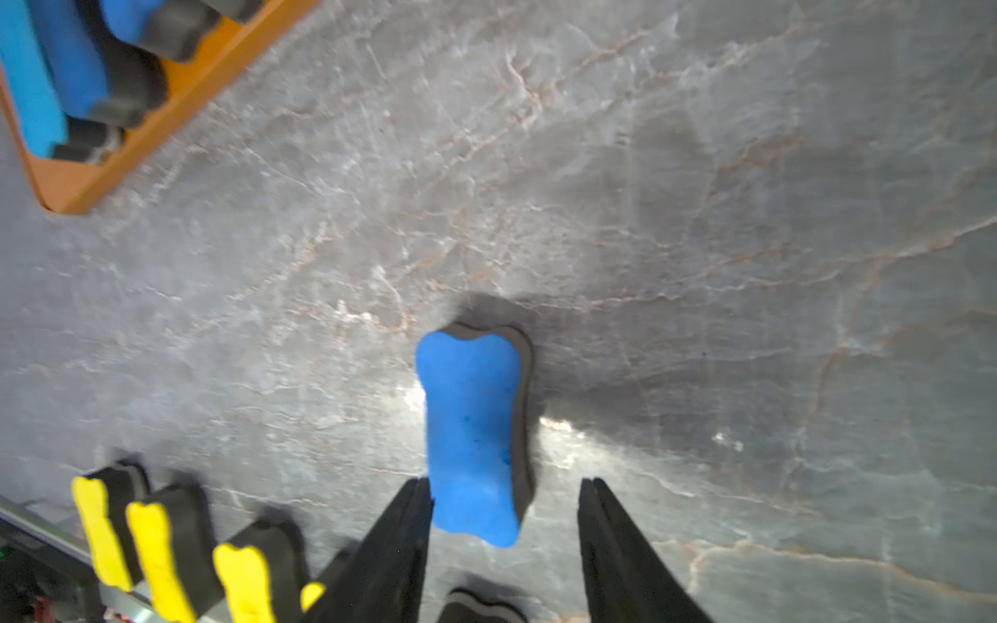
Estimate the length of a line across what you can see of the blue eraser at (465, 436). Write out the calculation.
Physical size ≈ 3.3 cm
Edge pixels: (427, 436), (525, 436)
Size in the image = 525 − 427 = 98 px
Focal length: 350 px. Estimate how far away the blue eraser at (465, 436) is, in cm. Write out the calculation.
Depth = focal length × physical size ÷ size in the image = 350 × 3.3 ÷ 98 = 11.8 cm
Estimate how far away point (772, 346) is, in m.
0.103
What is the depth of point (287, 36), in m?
0.140
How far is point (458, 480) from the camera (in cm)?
11.7
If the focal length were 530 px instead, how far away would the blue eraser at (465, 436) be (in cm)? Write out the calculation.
Depth = focal length × physical size ÷ size in the image = 530 × 3.3 ÷ 98 = 17.8 cm
